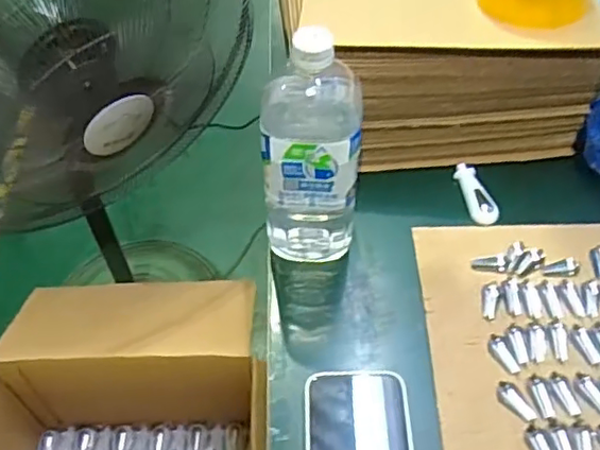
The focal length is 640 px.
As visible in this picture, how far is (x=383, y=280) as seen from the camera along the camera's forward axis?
1.976ft

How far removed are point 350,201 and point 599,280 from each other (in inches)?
9.38

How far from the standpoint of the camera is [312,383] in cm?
51.8

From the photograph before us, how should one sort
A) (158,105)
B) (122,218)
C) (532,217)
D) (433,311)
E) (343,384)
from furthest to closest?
(122,218), (158,105), (532,217), (433,311), (343,384)

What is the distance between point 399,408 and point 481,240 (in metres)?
0.20

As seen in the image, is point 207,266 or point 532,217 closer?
point 532,217

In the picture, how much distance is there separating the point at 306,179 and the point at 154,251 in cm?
96.3

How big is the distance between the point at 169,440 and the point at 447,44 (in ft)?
1.97

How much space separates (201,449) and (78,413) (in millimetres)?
181

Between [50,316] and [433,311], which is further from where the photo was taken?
[50,316]

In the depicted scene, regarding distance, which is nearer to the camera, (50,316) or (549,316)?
(549,316)

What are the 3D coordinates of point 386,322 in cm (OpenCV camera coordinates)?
(7.7, 8.7, 57.5)

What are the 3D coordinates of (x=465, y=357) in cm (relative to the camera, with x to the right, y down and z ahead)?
(13.8, 11.0, 53.6)

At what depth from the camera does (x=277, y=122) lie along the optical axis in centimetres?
54.8

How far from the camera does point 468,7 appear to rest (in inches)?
24.38

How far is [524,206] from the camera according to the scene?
0.68m

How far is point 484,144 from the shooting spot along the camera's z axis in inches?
25.59

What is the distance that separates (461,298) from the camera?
56.8cm

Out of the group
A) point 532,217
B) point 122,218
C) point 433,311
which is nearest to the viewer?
point 433,311

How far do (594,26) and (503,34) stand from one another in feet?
0.28

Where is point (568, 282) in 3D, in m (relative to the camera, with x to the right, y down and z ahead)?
(0.240, 0.052, 0.573)

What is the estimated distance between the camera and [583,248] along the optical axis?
0.60 m

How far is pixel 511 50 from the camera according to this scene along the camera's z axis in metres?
0.58
